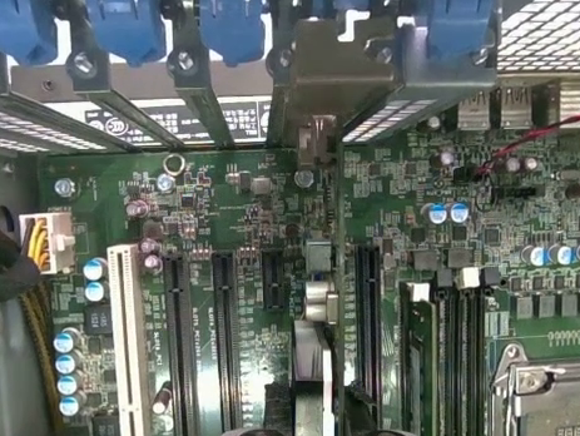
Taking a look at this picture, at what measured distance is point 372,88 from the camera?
11.1cm

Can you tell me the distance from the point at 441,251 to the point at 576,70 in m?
0.086

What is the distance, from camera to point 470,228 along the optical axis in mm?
218

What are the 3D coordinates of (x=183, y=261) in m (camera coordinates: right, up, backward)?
(-0.045, -0.018, -0.208)

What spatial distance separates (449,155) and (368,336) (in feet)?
0.275

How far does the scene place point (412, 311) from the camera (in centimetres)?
21.0

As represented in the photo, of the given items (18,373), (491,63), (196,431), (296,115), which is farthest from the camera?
(196,431)

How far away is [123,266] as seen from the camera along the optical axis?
0.199m

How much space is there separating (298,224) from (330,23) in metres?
0.120

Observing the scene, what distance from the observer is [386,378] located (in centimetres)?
21.6

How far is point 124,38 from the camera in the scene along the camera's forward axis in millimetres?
90

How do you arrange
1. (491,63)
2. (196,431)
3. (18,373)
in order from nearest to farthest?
1. (491,63)
2. (18,373)
3. (196,431)

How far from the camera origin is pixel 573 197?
0.216 meters

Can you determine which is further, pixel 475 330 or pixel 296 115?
pixel 475 330

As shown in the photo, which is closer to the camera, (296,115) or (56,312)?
(296,115)

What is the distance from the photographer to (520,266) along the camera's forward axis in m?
0.219

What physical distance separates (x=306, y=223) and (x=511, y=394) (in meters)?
0.122

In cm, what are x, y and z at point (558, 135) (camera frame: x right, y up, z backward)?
(11.4, 3.5, -21.0)

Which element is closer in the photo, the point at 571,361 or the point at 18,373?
the point at 18,373

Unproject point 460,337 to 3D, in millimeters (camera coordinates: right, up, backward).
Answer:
(76, -53, -216)

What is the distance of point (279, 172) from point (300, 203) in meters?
0.016

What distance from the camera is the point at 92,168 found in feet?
0.681
